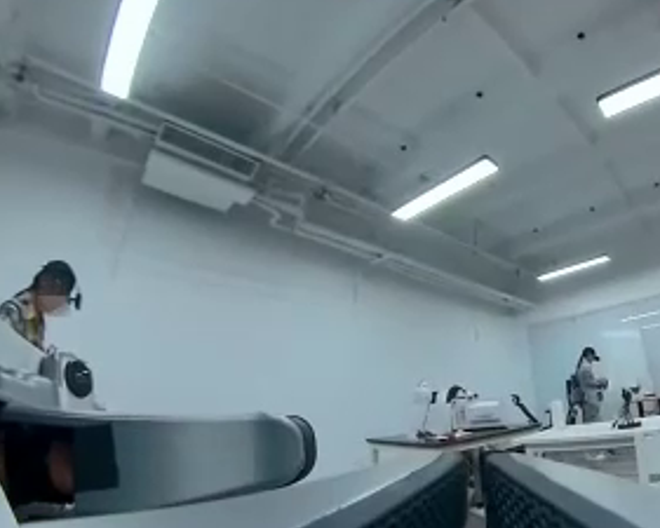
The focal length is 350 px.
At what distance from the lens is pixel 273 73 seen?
2.960m

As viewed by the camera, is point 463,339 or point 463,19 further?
point 463,339

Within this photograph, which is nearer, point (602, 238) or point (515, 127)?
point (515, 127)

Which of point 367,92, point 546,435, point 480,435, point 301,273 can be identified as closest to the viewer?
point 546,435

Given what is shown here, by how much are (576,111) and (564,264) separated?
3.646 m

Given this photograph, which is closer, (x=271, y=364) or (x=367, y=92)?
(x=367, y=92)

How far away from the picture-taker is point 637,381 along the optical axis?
402.1cm

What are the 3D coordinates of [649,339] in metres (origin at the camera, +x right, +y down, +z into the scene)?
(4.928, 1.248, 4.007)

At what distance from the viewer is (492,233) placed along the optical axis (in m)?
5.467

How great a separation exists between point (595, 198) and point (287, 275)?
14.422 ft

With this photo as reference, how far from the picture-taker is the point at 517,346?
5814mm

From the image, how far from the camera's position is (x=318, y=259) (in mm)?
4544

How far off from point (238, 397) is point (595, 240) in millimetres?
6019

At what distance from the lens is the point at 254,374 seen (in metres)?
3.768

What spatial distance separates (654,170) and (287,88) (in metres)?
4.548

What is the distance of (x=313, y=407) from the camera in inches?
153.98

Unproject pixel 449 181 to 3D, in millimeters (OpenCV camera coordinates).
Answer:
(998, -730, 2944)

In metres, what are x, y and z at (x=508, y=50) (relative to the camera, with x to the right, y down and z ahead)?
(1.304, -1.796, 2.403)

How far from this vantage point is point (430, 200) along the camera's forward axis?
3.259m

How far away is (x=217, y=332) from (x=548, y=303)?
5.434 meters

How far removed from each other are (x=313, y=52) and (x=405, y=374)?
379.4 cm

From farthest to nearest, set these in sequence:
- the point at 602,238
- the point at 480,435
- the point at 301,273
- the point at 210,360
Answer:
the point at 602,238
the point at 301,273
the point at 210,360
the point at 480,435

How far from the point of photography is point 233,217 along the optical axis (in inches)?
164.85
